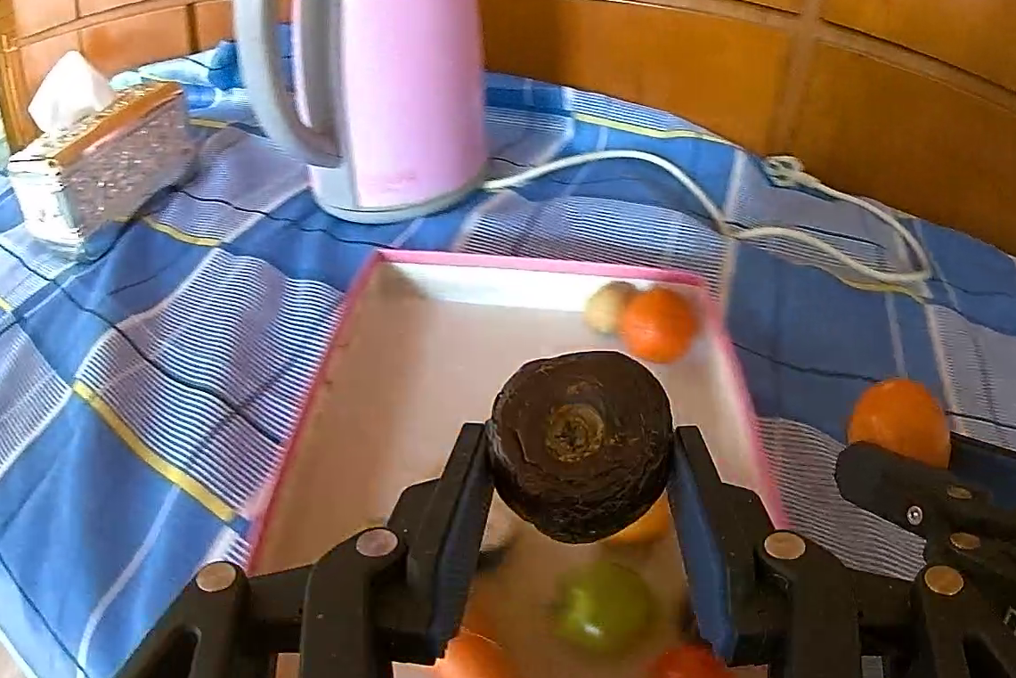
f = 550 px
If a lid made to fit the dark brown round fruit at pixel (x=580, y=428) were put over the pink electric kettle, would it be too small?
yes

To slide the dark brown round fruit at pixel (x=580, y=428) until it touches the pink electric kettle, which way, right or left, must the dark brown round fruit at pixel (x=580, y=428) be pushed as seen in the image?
left

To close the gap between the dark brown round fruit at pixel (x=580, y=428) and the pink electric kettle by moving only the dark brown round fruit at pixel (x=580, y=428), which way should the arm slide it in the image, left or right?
left

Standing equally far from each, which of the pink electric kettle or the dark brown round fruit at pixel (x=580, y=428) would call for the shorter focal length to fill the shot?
the pink electric kettle

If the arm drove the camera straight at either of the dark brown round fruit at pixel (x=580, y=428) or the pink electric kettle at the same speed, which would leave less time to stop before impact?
the dark brown round fruit

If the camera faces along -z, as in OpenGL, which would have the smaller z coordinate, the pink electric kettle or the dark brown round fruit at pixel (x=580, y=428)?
the pink electric kettle

